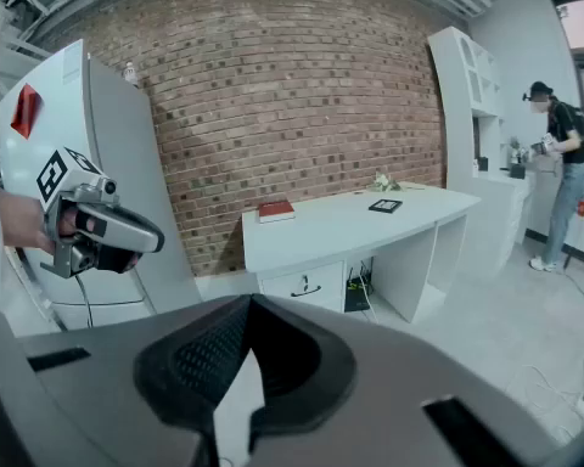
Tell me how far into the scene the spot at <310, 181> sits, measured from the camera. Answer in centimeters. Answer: 111.4
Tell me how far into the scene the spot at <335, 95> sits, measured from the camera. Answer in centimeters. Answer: 95.3
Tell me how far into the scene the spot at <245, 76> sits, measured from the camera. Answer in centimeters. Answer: 77.3
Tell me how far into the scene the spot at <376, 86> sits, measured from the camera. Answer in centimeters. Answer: 99.9
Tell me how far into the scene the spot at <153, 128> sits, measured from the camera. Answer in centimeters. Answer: 68.9
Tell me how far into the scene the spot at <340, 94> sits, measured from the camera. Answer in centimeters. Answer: 95.7
